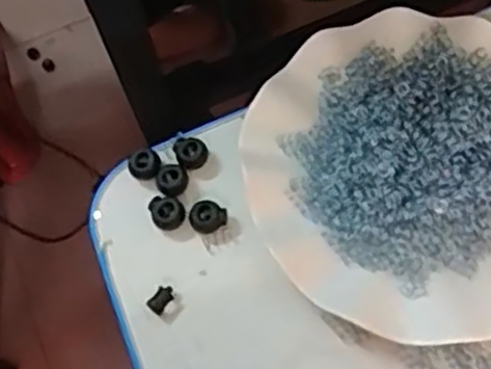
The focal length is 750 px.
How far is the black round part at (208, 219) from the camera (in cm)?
40.2
